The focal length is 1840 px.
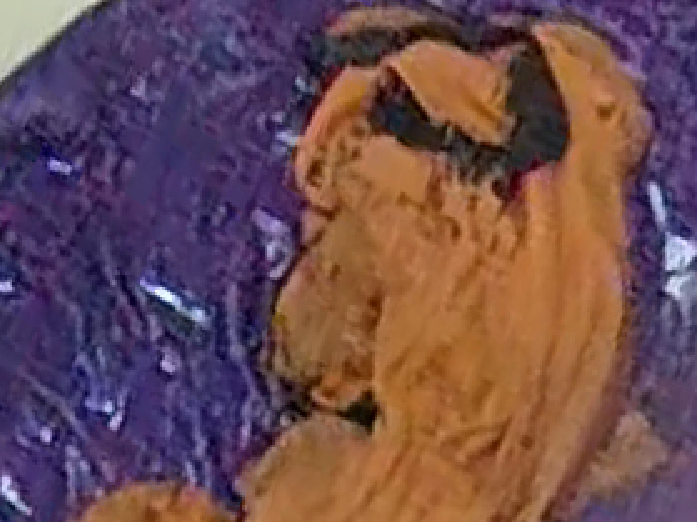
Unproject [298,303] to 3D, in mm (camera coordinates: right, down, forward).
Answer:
(-16, 14, 602)

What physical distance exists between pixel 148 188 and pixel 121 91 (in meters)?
0.037

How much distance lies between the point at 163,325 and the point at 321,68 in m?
0.104

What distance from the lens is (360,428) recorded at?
1.906ft

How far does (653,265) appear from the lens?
2.049ft

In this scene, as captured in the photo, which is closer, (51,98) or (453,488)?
(453,488)

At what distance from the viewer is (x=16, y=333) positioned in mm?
616

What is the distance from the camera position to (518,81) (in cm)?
61.3

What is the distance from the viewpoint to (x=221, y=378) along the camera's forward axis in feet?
2.024

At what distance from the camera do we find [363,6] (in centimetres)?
63.7

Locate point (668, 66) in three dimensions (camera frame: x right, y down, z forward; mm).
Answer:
(112, -68, 659)

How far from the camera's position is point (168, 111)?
25.13 inches

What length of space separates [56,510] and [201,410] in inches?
2.32

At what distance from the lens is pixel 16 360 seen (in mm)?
613

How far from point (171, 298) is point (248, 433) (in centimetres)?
5.3

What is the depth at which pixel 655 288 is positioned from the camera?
0.620 m

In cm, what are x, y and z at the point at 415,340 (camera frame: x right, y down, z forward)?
(2.1, 2.5, 57.4)

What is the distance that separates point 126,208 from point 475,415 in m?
0.146

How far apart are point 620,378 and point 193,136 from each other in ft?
0.548

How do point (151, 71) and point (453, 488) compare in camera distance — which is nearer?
point (453, 488)
